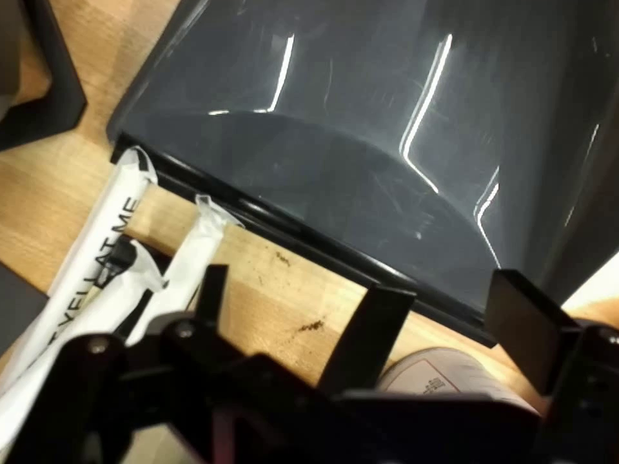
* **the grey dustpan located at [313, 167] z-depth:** 222 mm
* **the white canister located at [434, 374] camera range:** 241 mm
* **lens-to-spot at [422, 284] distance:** 251 mm
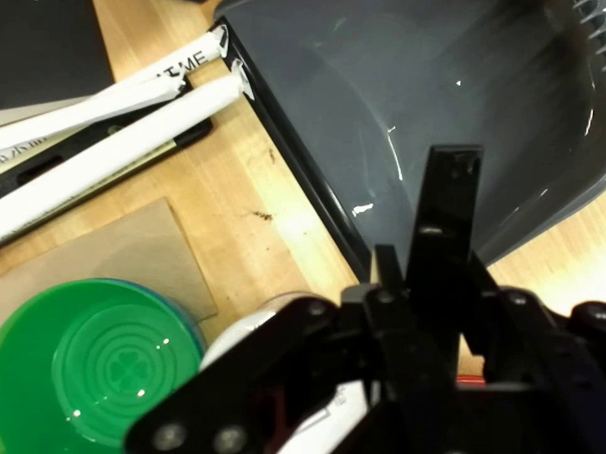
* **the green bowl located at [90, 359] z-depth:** 297 mm
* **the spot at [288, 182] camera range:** 306 mm
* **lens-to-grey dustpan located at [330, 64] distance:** 297 mm
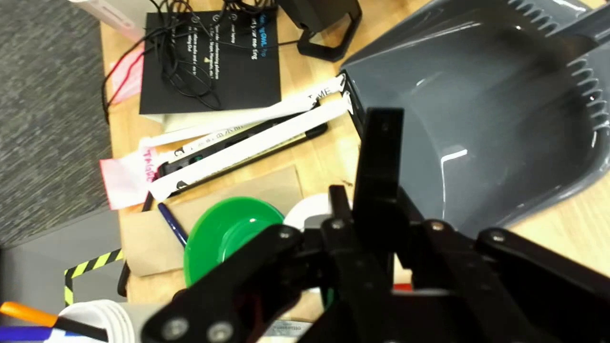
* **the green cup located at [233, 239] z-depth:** 385 mm
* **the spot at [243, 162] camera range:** 403 mm
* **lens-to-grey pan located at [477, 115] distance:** 341 mm
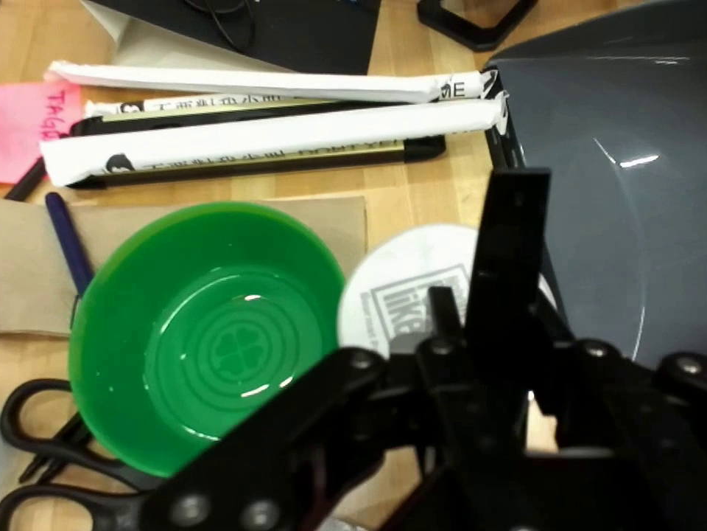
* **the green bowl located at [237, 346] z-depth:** 275 mm
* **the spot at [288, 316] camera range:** 280 mm
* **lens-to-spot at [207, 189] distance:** 328 mm
